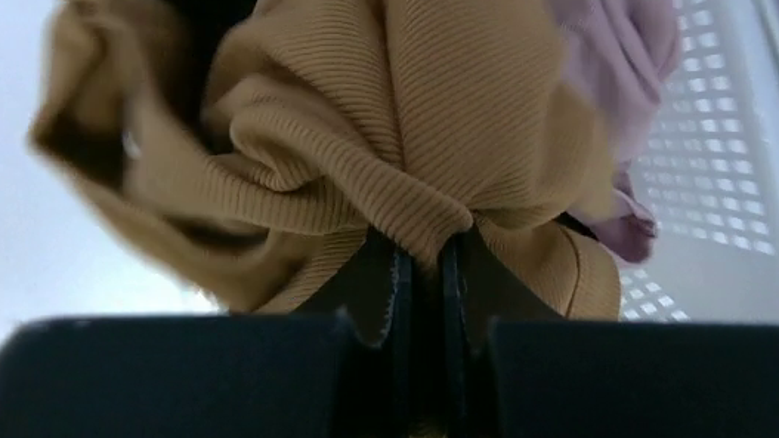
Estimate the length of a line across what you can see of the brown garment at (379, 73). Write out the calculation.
Real size ≈ 13.5 cm
Endpoints: (50, 68), (559, 77)
Apparent size = √((559 − 50)² + (77 − 68)²) = 509 px
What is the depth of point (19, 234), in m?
0.319
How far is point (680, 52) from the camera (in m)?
0.264
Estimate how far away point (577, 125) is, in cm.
14.5
